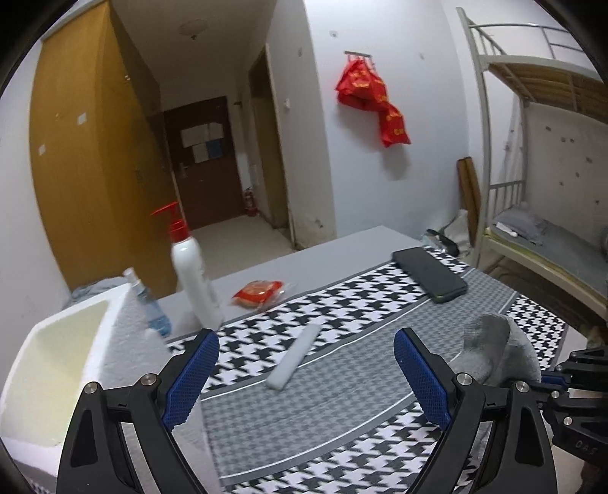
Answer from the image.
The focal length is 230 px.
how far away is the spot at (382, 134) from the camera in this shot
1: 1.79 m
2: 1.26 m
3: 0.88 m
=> 2
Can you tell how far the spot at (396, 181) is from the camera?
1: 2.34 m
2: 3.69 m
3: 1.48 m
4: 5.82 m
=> 3
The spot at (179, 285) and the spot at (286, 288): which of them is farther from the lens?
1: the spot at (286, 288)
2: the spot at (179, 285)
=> 2
